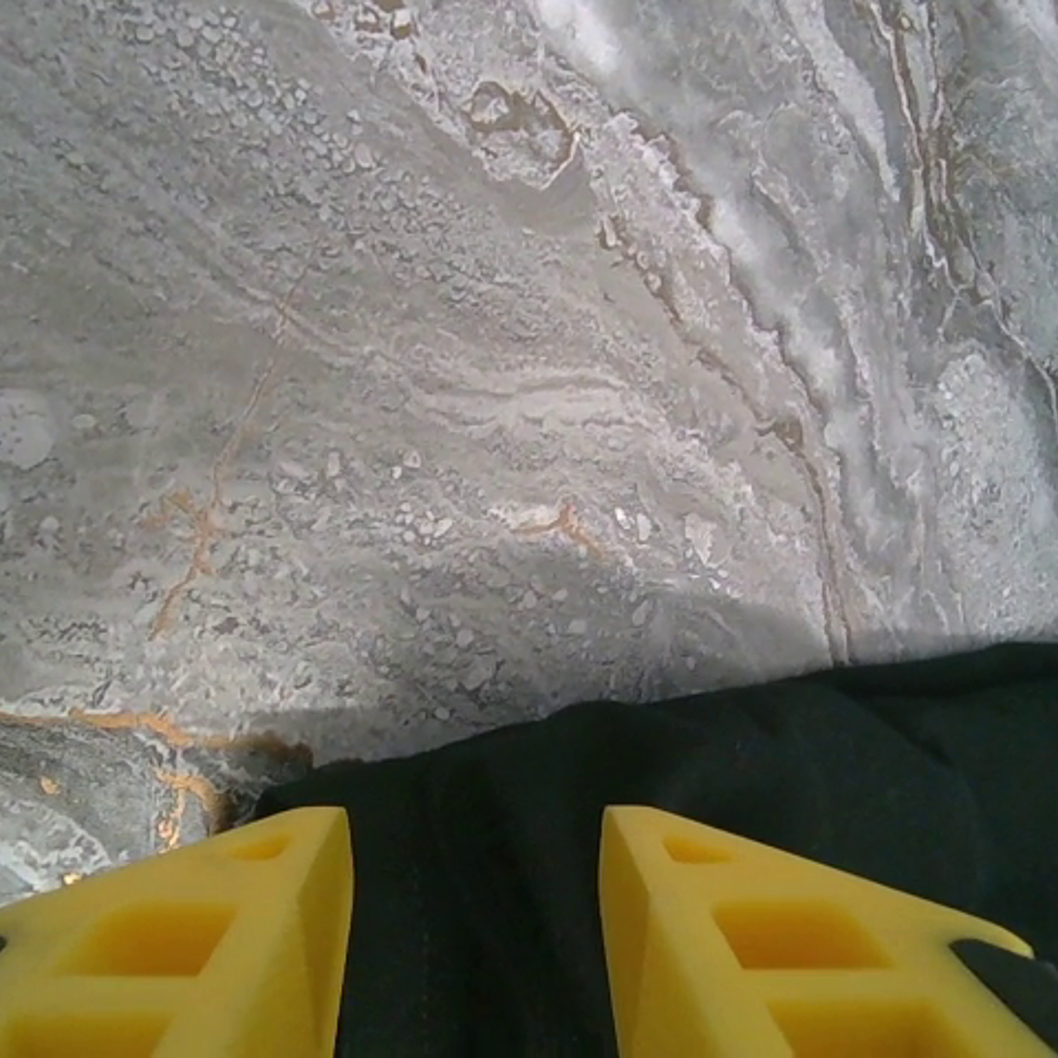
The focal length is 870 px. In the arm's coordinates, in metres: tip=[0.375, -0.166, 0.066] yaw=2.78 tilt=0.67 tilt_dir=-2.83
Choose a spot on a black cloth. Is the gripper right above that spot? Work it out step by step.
Black cloth: at (973, 781)
Where the gripper would land: (307, 741)
Offset right in the image ≈ 0.154 m
Offset up in the image ≈ -0.028 m
Image right, in the arm's axes = (cos(yaw), sin(yaw)) = (cos(2.78), sin(2.78)) = (-0.935, 0.354)
Image up, in the arm's axes = (-sin(yaw), cos(yaw)) = (-0.354, -0.935)
Move = offset right × image right + offset up × image up = 0.154 × (-0.935, 0.354) + (-0.028) × (-0.354, -0.935) = (-0.134, 0.081) m
Target = tip + move = (0.375, -0.166) + (-0.134, 0.081) = (0.241, -0.085) m
Distance to move = √((-0.134)² + 0.081²) = 0.157 m
Lined up (within 0.02 m)? 0.157 ≥ 0.02, so no
